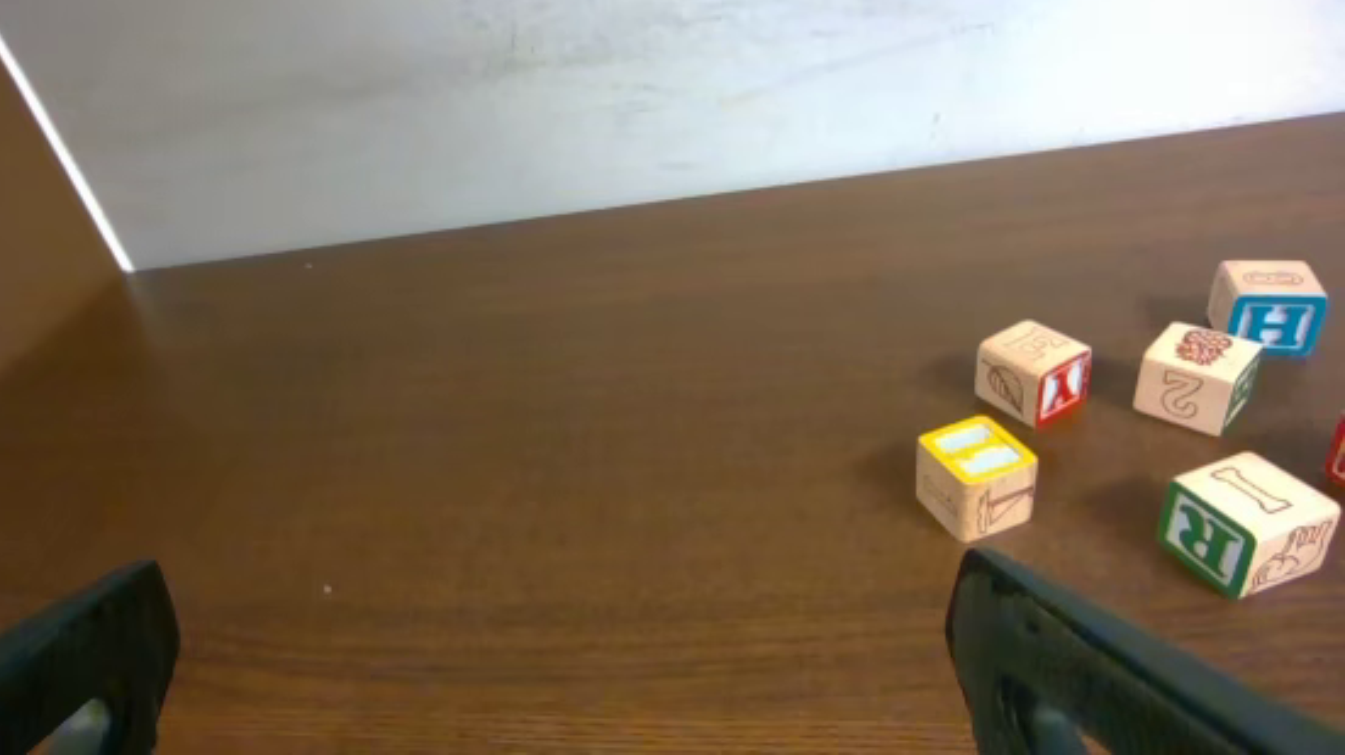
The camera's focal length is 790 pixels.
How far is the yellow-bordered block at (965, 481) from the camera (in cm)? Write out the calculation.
Physical size ≈ 4.3 cm
Opposite edges: (920, 496), (1035, 458)
Apparent size = √((1035 − 920)² + (496 − 458)²) = 121 px
Depth = focal length × physical size / apparent size = 790 × 4.3 / 121 = 28.1 cm
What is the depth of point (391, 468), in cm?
39.8
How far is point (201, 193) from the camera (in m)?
0.682
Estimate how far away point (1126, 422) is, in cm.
32.6
